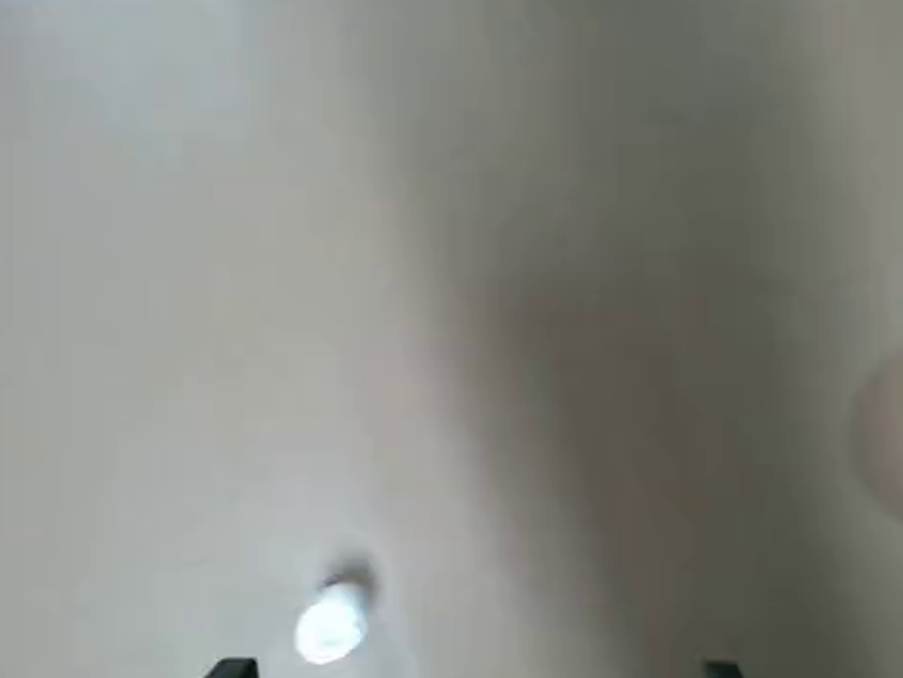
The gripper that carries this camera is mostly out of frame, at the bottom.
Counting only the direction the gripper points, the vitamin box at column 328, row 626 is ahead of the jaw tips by 10.3 inches.
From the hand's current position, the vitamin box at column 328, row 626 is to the left.
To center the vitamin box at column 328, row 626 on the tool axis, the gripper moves 4.3 inches left and 3.8 inches down.
